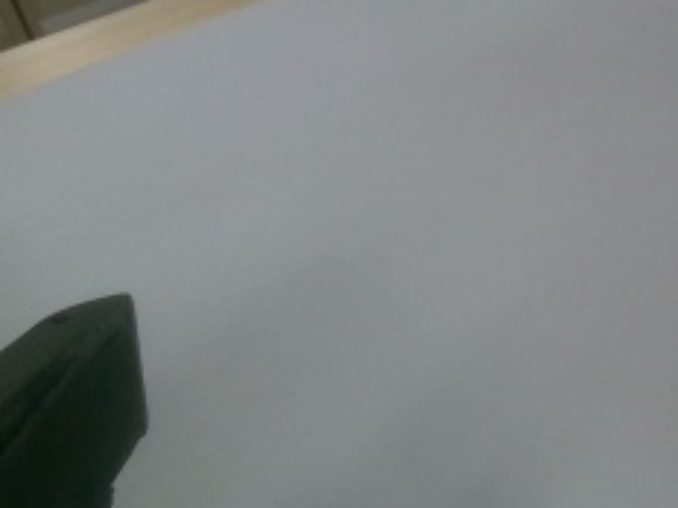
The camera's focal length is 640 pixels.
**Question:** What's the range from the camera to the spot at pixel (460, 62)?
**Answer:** 35.6 cm.

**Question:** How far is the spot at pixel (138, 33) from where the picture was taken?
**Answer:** 44.4 cm.

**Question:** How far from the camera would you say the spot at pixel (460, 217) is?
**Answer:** 27.0 cm.

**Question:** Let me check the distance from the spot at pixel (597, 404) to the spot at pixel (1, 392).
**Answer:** 18.6 cm.

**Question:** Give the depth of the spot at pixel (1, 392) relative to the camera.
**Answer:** 6.8 cm.

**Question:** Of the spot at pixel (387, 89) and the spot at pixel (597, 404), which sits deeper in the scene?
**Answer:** The spot at pixel (387, 89).

